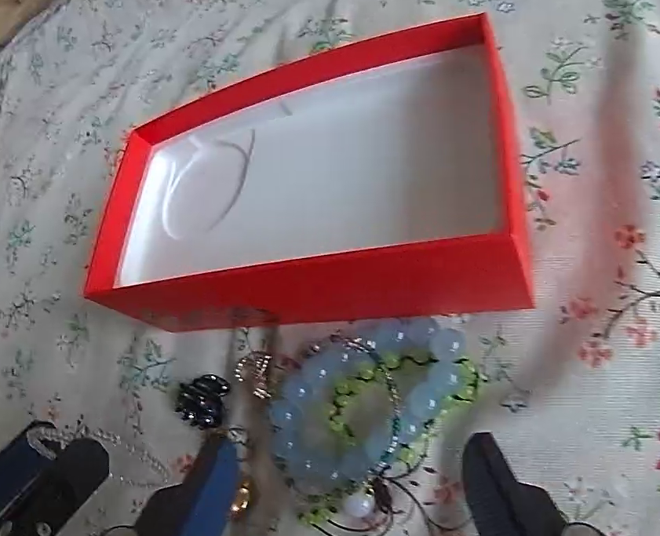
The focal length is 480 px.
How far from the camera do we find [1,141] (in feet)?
1.79

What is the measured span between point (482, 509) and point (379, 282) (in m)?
0.08

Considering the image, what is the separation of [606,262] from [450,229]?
0.06m

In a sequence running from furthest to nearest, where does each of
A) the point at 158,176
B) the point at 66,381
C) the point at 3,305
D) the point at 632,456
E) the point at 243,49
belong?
1. the point at 3,305
2. the point at 243,49
3. the point at 66,381
4. the point at 158,176
5. the point at 632,456

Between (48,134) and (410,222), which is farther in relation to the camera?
(48,134)

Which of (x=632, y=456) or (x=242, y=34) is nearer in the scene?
(x=632, y=456)

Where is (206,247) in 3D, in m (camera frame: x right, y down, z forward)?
(-0.053, -0.009, 0.202)

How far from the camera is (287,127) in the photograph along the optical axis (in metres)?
0.20

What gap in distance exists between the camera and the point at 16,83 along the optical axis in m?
0.58

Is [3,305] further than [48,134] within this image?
No

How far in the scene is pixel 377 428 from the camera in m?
0.17

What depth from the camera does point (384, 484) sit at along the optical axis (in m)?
0.16

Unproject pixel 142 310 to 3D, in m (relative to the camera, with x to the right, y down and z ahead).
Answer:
(-0.086, 0.018, 0.209)

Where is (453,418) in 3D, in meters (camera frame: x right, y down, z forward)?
(0.043, 0.052, 0.160)

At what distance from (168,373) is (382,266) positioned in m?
0.14

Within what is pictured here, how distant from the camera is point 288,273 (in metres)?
0.15

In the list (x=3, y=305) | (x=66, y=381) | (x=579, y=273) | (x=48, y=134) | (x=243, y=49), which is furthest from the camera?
(x=48, y=134)

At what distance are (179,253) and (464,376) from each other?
0.13 metres

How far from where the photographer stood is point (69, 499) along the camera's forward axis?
13.4cm

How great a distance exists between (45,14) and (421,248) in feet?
2.46

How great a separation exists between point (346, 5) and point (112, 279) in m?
0.22

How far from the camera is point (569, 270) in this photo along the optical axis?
16.2cm

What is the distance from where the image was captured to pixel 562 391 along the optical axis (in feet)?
0.48
